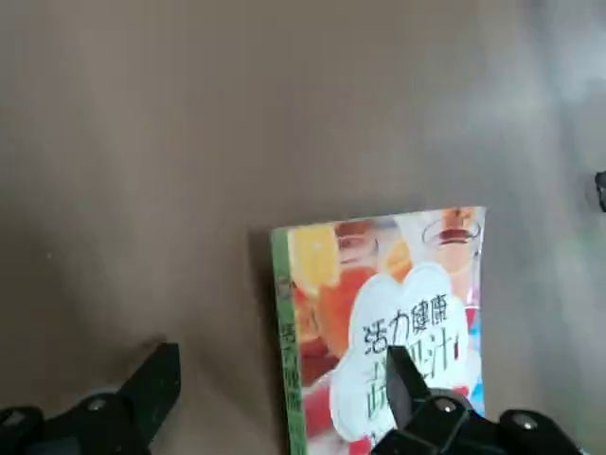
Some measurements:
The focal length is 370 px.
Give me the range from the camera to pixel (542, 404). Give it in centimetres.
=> It's about 40.6 centimetres away.
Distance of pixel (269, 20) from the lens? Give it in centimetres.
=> 21.1 centimetres from the camera.
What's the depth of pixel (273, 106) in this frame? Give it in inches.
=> Depth: 8.1 inches.
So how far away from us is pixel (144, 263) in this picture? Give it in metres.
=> Pixel (144, 263) sits about 0.149 metres away.
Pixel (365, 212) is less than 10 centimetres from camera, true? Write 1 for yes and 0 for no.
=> 0
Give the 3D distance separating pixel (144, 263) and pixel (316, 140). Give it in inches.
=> Just about 4.9 inches.
